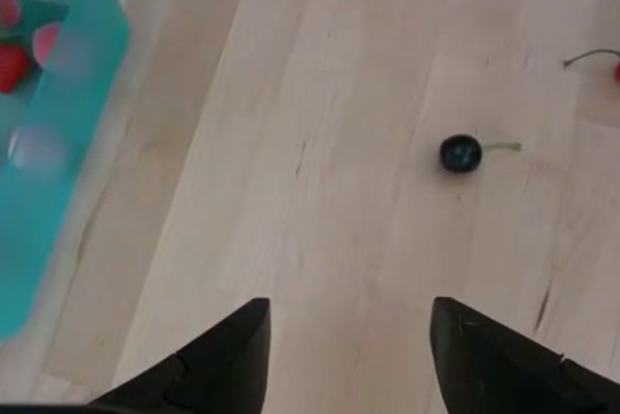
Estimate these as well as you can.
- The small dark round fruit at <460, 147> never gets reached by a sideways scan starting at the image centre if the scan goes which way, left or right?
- Left
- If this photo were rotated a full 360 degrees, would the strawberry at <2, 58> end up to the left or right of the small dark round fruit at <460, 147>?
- Left
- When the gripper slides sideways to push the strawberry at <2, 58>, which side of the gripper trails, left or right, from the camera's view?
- Right
